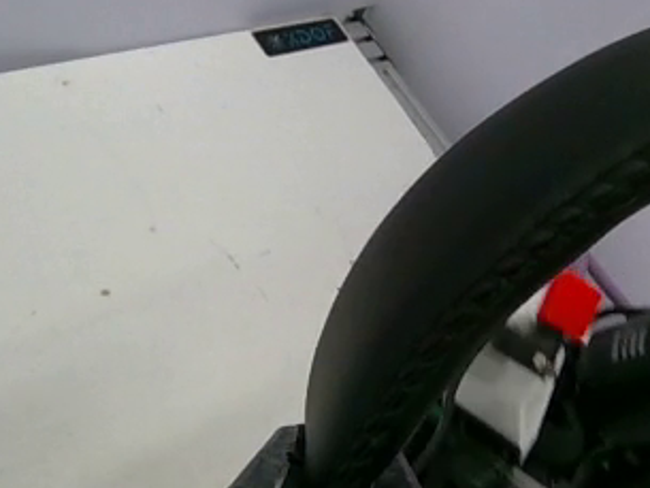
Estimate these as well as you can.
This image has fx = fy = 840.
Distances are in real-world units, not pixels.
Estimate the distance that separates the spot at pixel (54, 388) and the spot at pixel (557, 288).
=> Roughly 42.5 centimeters.
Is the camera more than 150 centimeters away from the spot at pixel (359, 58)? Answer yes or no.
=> No.
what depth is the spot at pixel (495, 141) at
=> Roughly 10.5 centimeters.
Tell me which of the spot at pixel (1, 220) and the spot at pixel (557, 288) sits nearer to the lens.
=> The spot at pixel (557, 288).
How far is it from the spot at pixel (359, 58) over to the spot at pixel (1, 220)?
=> Roughly 42.6 centimeters.
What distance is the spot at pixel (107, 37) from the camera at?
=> Roughly 78.1 centimeters.
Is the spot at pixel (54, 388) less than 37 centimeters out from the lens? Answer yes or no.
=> No.
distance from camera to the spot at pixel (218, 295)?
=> Roughly 68.5 centimeters.
